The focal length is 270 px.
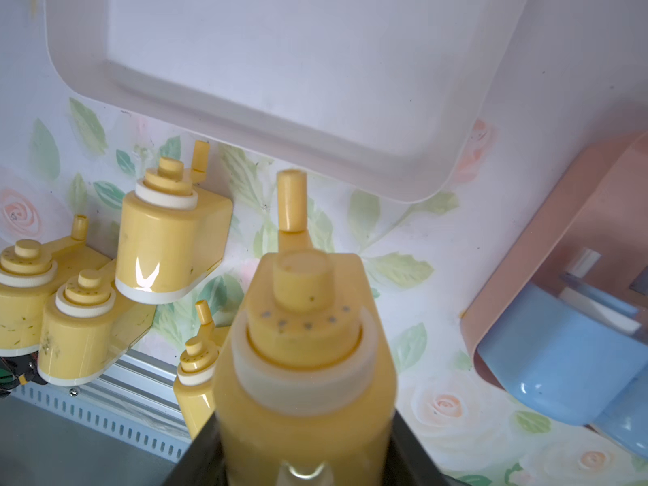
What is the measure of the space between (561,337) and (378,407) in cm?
15.9

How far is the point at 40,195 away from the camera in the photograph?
23.7cm

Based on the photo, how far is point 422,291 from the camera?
24.3 cm

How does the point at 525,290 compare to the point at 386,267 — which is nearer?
the point at 525,290

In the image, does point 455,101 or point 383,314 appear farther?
point 383,314

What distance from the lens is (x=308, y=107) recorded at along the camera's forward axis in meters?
0.21

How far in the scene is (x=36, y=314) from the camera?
7.27 inches

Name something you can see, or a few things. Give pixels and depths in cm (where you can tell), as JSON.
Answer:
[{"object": "crank handle", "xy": [291, 202], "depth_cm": 11.2}, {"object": "yellow sharpener", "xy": [301, 358]}]

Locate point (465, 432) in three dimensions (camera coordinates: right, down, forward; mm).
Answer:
(144, 181, 283)

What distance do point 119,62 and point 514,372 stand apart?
347mm

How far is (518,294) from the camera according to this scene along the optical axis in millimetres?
197

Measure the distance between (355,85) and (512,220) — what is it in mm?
153

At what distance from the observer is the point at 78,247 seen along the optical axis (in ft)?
0.73

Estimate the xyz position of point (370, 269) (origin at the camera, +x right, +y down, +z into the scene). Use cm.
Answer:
(3.9, 2.3, 23.9)

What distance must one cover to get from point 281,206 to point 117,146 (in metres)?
0.20

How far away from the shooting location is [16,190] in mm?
237

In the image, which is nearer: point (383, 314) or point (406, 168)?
point (406, 168)

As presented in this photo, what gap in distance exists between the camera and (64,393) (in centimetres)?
30.5
